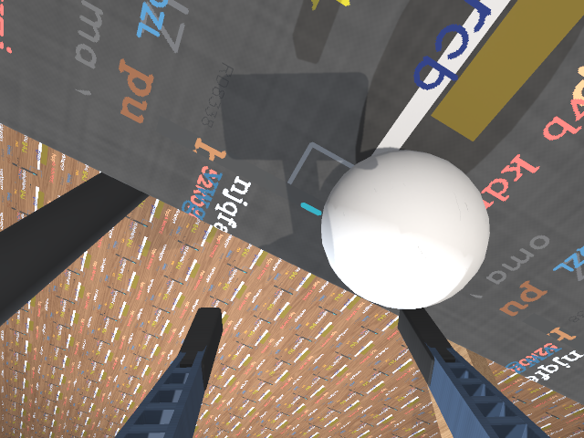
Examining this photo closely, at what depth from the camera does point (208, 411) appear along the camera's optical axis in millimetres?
1887

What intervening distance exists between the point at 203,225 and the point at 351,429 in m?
1.53

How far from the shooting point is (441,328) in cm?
18.3

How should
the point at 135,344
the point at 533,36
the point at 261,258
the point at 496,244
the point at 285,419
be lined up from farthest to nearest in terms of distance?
1. the point at 285,419
2. the point at 135,344
3. the point at 261,258
4. the point at 496,244
5. the point at 533,36

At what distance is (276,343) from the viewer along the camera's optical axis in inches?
58.79

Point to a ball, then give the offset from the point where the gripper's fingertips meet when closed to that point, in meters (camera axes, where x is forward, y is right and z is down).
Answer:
[405,229], offset (-0.032, 0.026, -0.036)

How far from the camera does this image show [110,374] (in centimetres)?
179.8

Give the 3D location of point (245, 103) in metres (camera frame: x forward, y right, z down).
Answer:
(0.130, -0.019, -0.048)

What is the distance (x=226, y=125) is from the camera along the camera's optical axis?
135mm

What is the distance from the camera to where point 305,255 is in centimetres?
16.7

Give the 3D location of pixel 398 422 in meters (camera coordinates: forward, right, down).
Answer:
(1.722, 0.592, 1.131)

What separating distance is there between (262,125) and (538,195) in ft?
0.41

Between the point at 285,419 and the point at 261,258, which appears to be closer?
the point at 261,258

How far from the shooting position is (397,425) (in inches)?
68.55

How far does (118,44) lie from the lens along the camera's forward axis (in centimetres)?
12.4

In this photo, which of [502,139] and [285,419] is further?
[285,419]

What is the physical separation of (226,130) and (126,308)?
1621 mm

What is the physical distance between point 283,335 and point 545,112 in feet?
4.82
